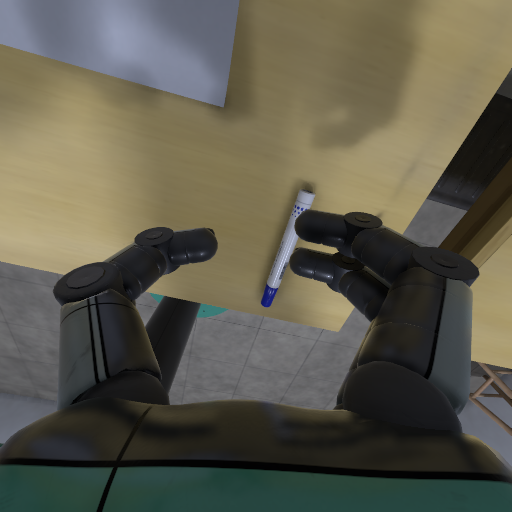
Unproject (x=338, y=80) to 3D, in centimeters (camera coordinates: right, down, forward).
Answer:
(6.3, -13.4, 16.0)

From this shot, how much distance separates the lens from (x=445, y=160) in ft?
0.608

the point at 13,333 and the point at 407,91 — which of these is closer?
the point at 407,91

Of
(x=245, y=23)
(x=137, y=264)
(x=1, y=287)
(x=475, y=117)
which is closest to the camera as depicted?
(x=137, y=264)

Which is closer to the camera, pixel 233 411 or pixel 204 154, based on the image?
pixel 233 411

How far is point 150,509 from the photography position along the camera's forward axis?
0.022 meters

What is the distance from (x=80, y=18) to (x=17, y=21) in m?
0.046

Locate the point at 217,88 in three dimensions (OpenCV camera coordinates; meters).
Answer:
(-0.030, -0.130, 0.163)

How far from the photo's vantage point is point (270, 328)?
4.427ft

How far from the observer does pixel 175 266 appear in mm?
109

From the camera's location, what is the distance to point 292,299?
26.5 cm

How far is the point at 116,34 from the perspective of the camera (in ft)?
0.492

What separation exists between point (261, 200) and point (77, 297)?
0.543ft

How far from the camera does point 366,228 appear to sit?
0.284ft

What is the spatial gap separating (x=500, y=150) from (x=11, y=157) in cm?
106.8

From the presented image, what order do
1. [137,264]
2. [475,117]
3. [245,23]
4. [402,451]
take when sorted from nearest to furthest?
[402,451], [137,264], [245,23], [475,117]

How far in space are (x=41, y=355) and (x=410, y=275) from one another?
7.528ft

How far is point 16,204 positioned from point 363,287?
0.321 meters

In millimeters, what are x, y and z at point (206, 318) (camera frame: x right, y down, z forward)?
(-311, 393, 1317)

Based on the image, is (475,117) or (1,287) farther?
(1,287)

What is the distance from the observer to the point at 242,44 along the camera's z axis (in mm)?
151

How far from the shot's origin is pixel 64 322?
0.063 m

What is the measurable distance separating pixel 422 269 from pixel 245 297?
0.216m
